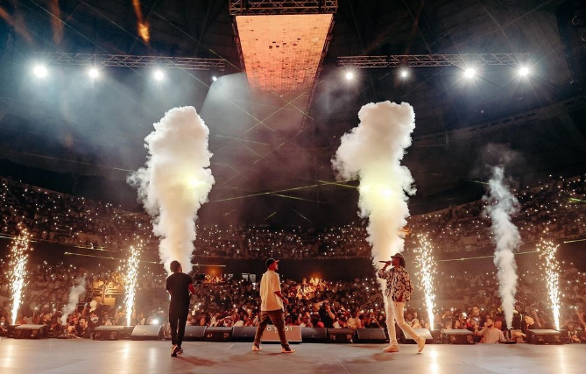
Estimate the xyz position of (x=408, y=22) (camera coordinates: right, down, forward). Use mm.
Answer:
(6066, -8639, 19562)

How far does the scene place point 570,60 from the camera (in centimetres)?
1312

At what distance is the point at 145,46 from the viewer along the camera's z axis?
65.5ft

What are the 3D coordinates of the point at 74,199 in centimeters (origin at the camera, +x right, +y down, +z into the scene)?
(-1143, 64, 1947)

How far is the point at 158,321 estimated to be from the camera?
13.7m

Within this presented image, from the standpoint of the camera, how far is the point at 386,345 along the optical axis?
312 inches

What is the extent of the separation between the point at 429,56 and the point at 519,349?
11.9m

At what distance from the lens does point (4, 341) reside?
812 centimetres

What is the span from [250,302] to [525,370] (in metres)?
15.4

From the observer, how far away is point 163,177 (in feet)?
39.2

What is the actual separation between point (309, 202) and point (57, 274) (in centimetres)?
1544

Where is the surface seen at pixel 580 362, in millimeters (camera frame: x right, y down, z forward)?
(4172, 2544, 5414)

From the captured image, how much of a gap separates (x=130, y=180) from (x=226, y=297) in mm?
10295

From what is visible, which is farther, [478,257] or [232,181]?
[232,181]

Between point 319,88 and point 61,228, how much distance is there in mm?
15402

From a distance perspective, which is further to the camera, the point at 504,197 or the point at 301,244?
the point at 301,244

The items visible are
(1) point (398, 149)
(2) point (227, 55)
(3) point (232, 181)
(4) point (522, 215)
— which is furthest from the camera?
(3) point (232, 181)

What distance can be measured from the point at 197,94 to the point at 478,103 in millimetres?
16674

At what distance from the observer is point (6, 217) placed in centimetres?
1555

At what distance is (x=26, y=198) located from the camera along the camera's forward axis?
57.0 feet

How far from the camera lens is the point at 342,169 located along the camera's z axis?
26.2 m

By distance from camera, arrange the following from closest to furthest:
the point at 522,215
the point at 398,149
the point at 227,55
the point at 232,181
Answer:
1. the point at 398,149
2. the point at 522,215
3. the point at 227,55
4. the point at 232,181

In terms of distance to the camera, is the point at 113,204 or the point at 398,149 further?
the point at 113,204
